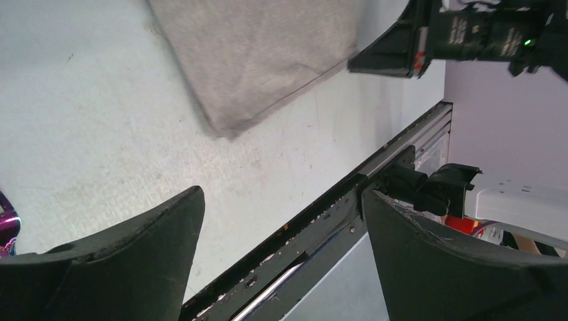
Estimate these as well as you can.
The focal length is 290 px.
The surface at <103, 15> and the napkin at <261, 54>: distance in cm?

roughly 14.6 cm

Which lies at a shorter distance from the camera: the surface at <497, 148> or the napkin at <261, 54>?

the napkin at <261, 54>

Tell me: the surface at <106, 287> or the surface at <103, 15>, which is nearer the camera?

the surface at <106, 287>

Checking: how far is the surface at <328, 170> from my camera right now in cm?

roughly 43.6 cm

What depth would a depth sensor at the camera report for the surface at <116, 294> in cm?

roughly 7.4 cm

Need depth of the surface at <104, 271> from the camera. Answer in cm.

roughly 6.9 cm

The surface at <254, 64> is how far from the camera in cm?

roughly 30.4 cm

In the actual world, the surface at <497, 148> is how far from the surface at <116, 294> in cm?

roughly 83.5 cm

